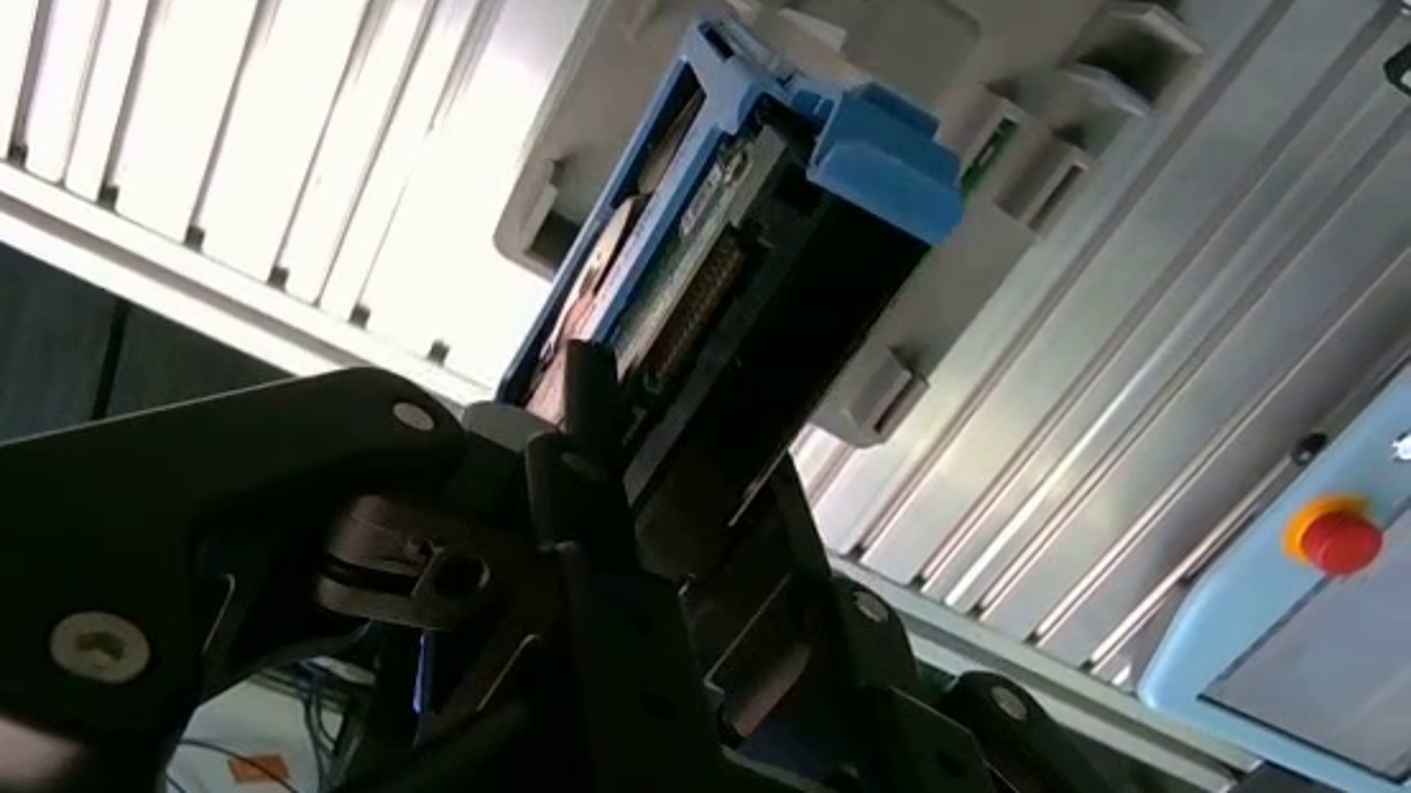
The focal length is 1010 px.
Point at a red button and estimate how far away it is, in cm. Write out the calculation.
Pixel: (1340, 544)
Endpoints: (1315, 518), (1364, 566)
Apparent size = sqrt((1364 - 1315)^2 + (566 - 518)^2) = 69 px
Real size: about 2.9 cm
Distance = focal length * real size / apparent size = 1010 * 2.9 / 69 = 42.4 cm
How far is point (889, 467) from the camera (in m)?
0.503
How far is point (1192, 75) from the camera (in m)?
0.409
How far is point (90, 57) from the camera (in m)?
0.414
